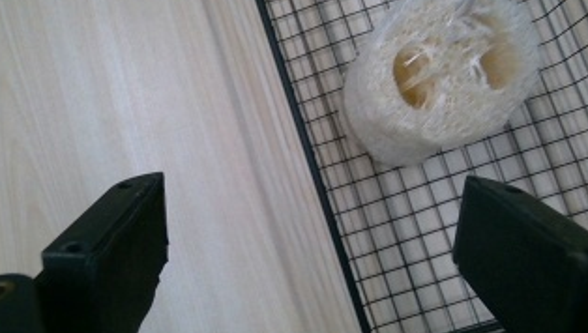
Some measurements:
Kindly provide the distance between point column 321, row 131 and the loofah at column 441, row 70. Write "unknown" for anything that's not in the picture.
9 cm
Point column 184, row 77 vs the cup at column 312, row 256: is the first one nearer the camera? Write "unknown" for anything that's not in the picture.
unknown
